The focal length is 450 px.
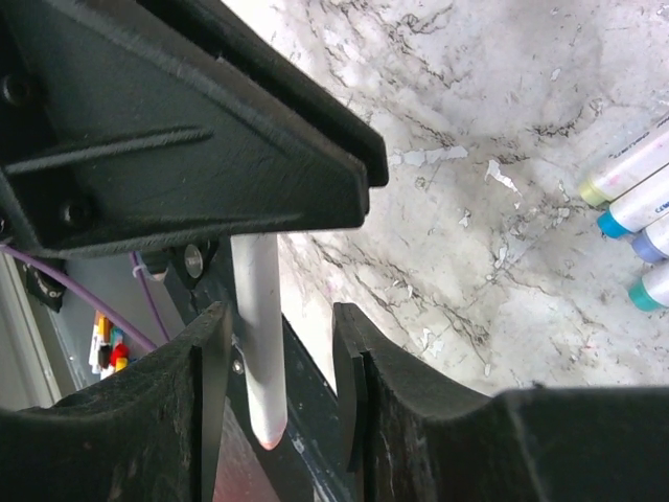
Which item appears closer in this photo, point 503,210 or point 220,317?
point 220,317

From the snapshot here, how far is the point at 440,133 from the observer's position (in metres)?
0.223

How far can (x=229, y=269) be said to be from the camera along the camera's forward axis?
37.1 centimetres

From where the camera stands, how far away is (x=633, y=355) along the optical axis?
0.180 m

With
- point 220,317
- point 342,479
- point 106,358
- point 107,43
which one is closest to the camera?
point 107,43

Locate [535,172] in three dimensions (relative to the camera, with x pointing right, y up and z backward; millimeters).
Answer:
(84, 33, -196)

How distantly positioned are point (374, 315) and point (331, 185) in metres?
0.186

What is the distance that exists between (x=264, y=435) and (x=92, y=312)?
1.898 feet

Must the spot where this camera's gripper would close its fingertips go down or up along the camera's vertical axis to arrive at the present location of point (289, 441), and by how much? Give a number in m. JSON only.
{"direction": "down", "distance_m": 0.126}

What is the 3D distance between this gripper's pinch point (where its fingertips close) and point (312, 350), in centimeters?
17.2

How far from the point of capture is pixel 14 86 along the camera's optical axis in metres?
0.093

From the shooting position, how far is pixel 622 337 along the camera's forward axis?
7.17 inches

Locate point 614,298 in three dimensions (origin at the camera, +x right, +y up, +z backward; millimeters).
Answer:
(108, -19, -182)

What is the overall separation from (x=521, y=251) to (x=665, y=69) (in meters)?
0.082

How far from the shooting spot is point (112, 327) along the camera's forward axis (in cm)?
58.3

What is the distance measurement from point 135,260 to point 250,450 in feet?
0.808

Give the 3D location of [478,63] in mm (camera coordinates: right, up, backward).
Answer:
(63, 83, -206)

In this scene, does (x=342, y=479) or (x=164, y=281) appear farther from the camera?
(x=164, y=281)

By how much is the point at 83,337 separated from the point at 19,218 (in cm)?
67.6

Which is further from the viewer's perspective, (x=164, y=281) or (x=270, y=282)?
(x=164, y=281)

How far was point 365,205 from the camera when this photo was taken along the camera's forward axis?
0.309ft

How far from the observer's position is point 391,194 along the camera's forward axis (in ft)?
0.816

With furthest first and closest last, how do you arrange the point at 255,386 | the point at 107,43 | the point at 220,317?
the point at 255,386 → the point at 220,317 → the point at 107,43

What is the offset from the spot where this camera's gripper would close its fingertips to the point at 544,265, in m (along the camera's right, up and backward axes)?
(0.106, 0.013, -0.050)

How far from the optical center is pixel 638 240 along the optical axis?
166 millimetres

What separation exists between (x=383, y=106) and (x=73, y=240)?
0.590 ft

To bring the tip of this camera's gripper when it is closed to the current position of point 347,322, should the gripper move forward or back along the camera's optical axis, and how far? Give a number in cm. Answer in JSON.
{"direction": "back", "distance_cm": 2.7}
